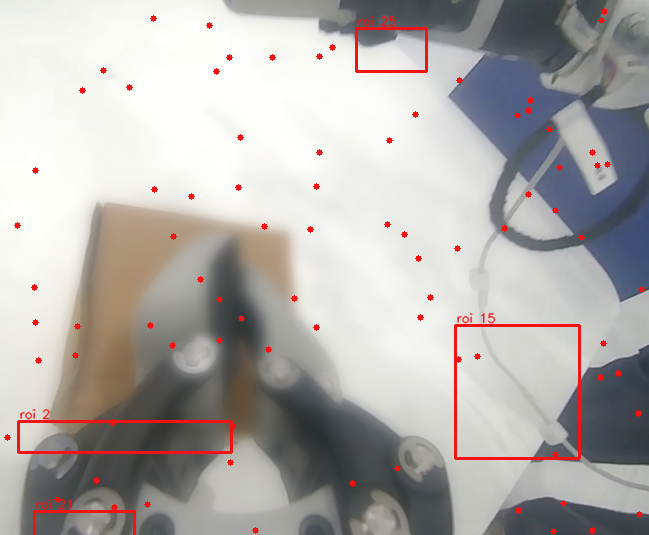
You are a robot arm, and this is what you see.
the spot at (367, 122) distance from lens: 445 mm
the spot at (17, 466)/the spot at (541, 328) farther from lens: The spot at (541, 328)
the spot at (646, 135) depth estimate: 522 mm
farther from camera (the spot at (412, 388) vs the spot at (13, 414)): The spot at (412, 388)
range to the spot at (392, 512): 64 mm
